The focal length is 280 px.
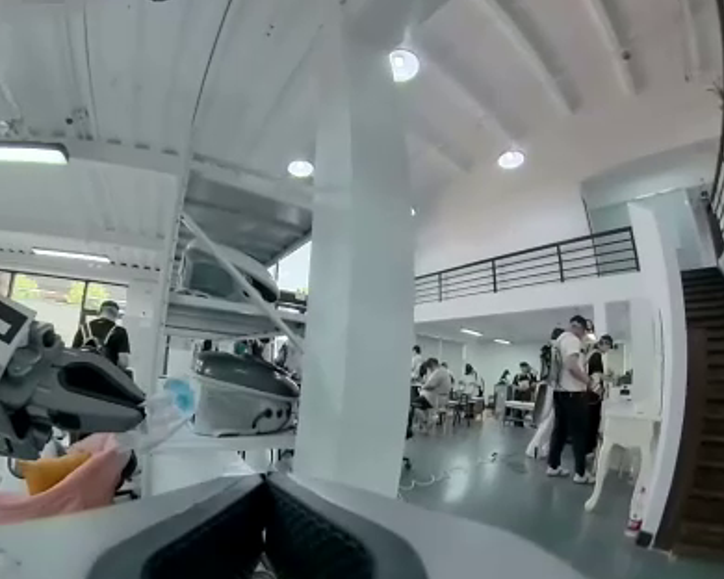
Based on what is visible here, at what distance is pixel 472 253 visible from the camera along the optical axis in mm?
6824

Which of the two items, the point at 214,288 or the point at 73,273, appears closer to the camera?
the point at 214,288

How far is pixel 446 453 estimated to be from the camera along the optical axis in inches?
124.94

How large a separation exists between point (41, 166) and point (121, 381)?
341.3cm

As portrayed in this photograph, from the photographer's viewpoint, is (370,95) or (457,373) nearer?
(370,95)

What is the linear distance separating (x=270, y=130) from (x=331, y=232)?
1.552 meters

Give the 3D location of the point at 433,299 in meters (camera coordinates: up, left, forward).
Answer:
(-0.240, -1.853, 7.547)

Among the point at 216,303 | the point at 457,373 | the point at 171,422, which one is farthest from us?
the point at 457,373

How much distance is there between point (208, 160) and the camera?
2.740 feet

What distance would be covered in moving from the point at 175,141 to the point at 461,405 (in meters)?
5.932

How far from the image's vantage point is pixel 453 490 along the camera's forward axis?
2.112 m

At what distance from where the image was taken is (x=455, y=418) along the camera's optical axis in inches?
201.14

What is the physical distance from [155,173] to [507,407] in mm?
7125

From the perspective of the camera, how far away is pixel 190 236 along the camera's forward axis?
125.3 cm

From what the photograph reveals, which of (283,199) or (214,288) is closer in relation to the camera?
(214,288)

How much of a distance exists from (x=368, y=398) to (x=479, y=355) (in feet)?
23.114

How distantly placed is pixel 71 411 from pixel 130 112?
2.426 metres

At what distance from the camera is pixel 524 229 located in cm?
602.2

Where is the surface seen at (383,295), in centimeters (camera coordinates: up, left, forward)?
(-1.8, -6.1, 81.8)

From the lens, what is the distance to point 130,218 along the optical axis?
2.867 meters

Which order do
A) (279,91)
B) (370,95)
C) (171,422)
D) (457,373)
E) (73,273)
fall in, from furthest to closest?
(457,373) > (73,273) > (279,91) > (370,95) > (171,422)

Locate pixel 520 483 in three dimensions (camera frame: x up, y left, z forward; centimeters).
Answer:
(-173.5, -164.8, 230.5)

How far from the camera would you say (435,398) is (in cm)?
443.2
